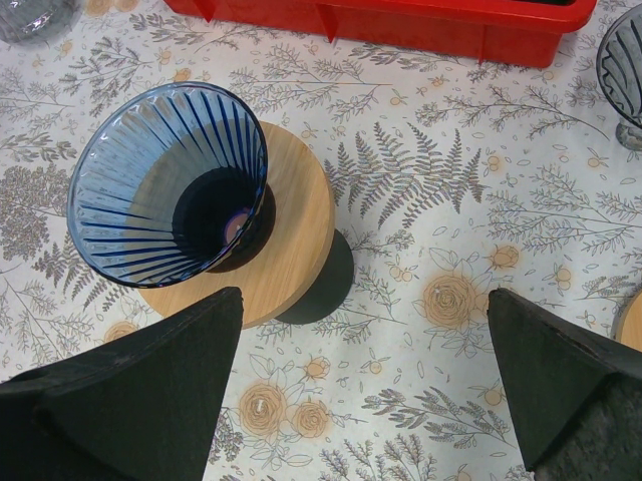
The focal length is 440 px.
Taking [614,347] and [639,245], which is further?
[639,245]

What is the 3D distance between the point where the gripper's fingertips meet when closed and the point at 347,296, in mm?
209

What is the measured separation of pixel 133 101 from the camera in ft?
0.69

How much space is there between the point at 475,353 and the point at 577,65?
262 mm

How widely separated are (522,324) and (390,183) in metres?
0.27

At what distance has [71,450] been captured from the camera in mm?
69

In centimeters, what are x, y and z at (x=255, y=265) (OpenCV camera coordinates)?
(-3.3, 1.3, 22.8)

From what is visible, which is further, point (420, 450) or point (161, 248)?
point (420, 450)

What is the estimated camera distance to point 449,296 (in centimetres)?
33.2

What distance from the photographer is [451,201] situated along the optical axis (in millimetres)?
353

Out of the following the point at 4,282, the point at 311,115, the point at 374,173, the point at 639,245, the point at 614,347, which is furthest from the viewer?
the point at 4,282

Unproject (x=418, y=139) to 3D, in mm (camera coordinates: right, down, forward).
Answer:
(87, -89, 377)

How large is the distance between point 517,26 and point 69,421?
35.2 cm

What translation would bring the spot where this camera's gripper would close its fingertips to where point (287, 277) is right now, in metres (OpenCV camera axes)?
(-0.031, -0.002, 0.072)

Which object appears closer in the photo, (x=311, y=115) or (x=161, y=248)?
(x=161, y=248)

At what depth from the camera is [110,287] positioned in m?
0.42

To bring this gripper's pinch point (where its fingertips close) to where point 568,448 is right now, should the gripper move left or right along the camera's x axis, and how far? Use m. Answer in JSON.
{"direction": "right", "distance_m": 0.037}

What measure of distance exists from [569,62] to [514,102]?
0.06 m

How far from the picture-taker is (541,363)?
0.10m

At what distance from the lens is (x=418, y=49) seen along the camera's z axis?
399mm

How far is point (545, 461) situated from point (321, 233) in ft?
0.48

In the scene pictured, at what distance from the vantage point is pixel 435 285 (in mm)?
338

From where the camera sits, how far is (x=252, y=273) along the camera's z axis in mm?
227

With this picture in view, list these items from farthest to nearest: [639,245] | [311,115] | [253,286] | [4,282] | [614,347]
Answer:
[4,282], [311,115], [639,245], [253,286], [614,347]

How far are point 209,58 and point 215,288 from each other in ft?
1.08

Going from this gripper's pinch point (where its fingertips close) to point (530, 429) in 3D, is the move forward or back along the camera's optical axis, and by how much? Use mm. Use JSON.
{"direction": "back", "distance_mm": 42}

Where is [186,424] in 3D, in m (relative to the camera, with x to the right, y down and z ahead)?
(-0.032, 0.045, 0.108)
